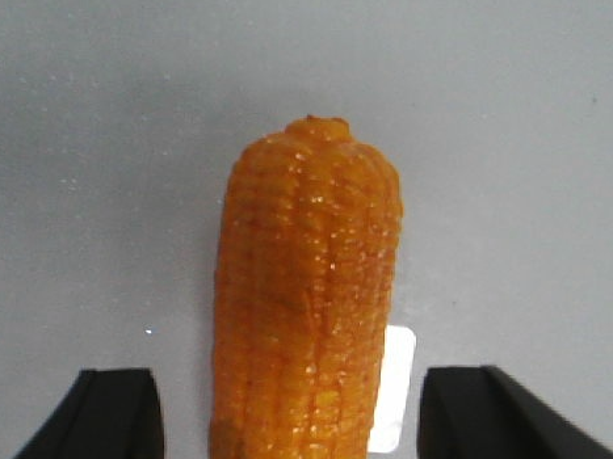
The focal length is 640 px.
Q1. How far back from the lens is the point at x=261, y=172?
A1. around 16.1 centimeters

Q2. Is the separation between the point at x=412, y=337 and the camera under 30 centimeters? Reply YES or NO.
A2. YES

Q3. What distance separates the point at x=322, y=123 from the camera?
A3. around 16.9 centimeters

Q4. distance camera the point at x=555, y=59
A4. around 20.5 centimeters

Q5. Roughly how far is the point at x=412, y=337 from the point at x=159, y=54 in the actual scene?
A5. around 11.8 centimeters

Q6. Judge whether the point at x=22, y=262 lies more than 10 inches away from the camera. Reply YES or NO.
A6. NO

